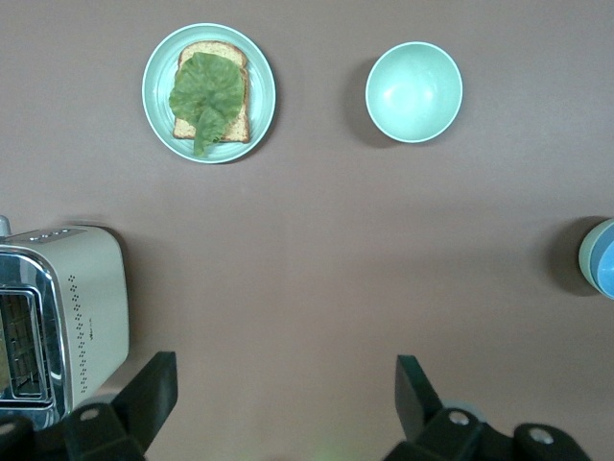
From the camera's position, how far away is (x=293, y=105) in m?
0.574

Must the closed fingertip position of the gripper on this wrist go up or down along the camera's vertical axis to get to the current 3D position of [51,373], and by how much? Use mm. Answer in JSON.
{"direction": "down", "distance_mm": 113}

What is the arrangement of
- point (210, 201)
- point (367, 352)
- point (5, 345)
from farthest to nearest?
point (367, 352)
point (210, 201)
point (5, 345)

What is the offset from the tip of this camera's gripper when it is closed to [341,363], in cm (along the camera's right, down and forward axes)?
(6.5, 16.4, 48.8)

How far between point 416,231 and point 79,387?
53.9 cm

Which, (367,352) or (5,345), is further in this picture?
(367,352)

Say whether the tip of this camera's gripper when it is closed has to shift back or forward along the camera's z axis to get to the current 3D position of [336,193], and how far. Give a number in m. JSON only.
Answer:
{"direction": "forward", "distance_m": 0.433}

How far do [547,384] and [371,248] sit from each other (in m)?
0.404

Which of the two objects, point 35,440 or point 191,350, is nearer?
point 35,440

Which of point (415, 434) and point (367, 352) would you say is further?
point (367, 352)

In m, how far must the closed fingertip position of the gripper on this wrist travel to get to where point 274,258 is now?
0.458

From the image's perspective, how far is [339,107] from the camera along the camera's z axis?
0.574 meters

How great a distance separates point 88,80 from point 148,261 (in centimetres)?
29.8

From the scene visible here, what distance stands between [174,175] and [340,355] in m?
0.413

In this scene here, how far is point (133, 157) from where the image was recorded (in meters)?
0.593

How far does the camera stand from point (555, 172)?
1.925 feet

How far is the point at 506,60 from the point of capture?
1.829 ft

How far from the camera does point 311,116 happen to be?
57.7cm

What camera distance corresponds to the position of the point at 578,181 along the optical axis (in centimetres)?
58.9

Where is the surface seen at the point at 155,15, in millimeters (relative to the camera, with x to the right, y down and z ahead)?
(-232, -329, 554)

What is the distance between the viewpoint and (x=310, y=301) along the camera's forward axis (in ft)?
2.072

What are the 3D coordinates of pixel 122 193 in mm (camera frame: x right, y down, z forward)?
(-306, -67, 603)

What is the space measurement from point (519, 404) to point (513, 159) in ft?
1.425

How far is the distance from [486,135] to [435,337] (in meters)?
0.344

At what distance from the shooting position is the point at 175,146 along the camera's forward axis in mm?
568

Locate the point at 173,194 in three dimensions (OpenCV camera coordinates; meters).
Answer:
(-0.222, -0.065, 0.603)

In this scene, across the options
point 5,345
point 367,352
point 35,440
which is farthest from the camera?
point 367,352
